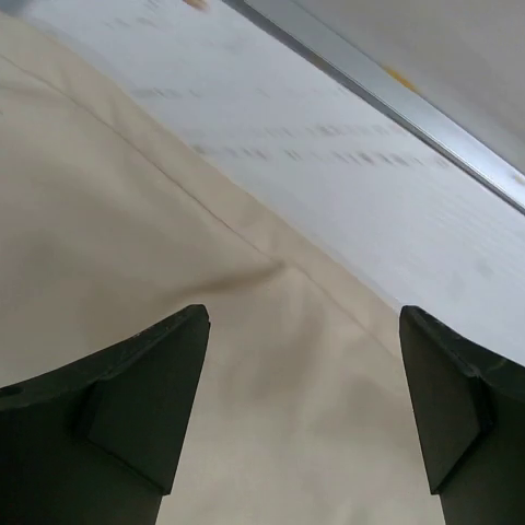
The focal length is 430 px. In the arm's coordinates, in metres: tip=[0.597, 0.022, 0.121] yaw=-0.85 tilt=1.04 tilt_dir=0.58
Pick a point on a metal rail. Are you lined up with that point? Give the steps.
Metal rail: at (465, 164)
Where the gripper would land if lowered straight down: (274, 319)
Gap right in the image ~ 0.127 m
Gap up in the image ~ 0.103 m
Image right, in the arm's axes = (cos(yaw), sin(yaw)) = (cos(-0.85), sin(-0.85)) = (0.660, -0.751)
Image up, in the arm's axes = (-sin(yaw), cos(yaw)) = (0.751, 0.660)
Move = gap right * image right + gap up * image up = 0.127 * (0.660, -0.751) + 0.103 * (0.751, 0.660) = (0.161, -0.027) m
Goal = tip + move = (0.597, 0.022) + (0.161, -0.027) = (0.758, -0.005) m
Distance to move = sqrt(0.161**2 + (-0.027)**2) = 0.163 m
Lined up (within 0.02 m)? 0.163 >= 0.02, so no
